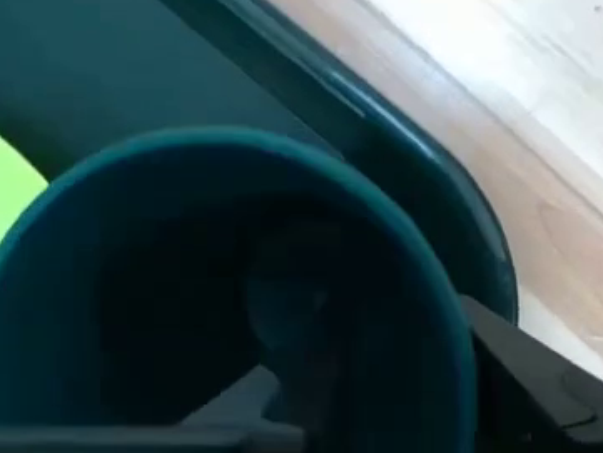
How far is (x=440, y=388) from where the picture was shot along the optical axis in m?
0.089

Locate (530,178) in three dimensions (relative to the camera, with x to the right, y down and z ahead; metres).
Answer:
(0.078, -0.017, 0.179)

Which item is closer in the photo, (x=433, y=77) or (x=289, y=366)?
(x=289, y=366)

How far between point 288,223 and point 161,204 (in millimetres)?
63

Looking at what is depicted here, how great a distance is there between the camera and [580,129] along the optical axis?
17.5 centimetres

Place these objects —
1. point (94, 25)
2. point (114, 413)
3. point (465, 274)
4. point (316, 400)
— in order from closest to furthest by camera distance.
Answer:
point (316, 400)
point (114, 413)
point (465, 274)
point (94, 25)

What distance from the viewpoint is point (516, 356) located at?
0.074 metres

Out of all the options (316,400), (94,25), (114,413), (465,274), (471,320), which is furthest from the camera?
(94,25)

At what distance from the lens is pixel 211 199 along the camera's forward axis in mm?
125

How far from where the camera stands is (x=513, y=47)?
179 millimetres

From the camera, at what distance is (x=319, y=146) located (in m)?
0.192

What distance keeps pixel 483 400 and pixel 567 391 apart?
17 mm

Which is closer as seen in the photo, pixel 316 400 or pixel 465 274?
pixel 316 400

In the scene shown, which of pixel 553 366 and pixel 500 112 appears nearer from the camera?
pixel 553 366

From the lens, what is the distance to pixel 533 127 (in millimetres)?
178

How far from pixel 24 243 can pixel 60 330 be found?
0.084 ft

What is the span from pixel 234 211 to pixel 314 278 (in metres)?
0.042

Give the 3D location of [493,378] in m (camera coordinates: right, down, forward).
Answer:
(0.028, 0.022, 0.075)

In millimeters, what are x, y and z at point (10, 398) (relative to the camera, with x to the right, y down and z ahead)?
(-49, 29, 95)

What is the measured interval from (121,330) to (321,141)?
97mm

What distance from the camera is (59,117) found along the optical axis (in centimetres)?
21.6

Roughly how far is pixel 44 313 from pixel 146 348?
0.036 metres

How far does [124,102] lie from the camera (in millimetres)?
210
